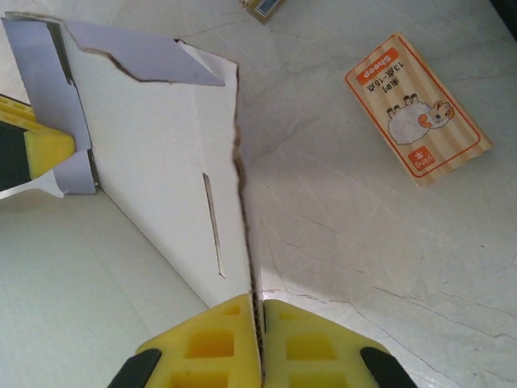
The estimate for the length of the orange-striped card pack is 58 millimetres.
